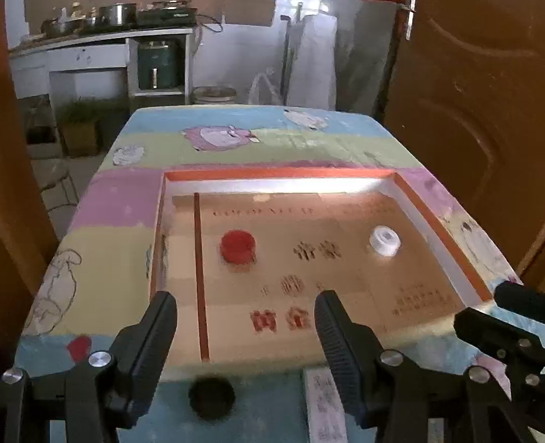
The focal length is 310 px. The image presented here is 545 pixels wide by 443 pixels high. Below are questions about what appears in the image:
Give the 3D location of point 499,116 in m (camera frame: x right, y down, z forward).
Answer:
(0.548, -0.243, 0.570)

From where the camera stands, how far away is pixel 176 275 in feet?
0.838

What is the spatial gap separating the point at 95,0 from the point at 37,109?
2.721ft

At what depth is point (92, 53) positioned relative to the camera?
126.1 cm

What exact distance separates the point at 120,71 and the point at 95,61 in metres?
0.274

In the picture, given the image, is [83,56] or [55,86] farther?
[55,86]

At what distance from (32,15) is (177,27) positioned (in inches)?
50.57

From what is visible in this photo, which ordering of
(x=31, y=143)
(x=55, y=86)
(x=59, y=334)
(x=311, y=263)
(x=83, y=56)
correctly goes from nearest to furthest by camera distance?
(x=59, y=334)
(x=311, y=263)
(x=83, y=56)
(x=55, y=86)
(x=31, y=143)

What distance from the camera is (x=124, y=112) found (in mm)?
1641

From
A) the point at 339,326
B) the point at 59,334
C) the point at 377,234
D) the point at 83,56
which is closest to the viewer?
the point at 339,326

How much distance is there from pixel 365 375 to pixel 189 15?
1671mm

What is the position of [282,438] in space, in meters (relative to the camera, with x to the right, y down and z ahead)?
(0.009, 0.141, 0.168)

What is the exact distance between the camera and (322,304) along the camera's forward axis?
11.1cm

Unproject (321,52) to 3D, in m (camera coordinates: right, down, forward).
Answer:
(0.244, -0.789, 1.303)

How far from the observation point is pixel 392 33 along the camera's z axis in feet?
3.413

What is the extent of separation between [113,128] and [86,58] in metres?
0.495

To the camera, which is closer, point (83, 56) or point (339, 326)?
point (339, 326)

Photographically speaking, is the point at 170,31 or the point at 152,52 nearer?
the point at 170,31

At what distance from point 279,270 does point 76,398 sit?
22.7 centimetres

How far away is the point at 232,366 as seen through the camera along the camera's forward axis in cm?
18.2

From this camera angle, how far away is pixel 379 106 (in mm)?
1243

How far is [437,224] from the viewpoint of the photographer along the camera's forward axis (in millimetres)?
322

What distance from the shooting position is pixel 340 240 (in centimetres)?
31.6
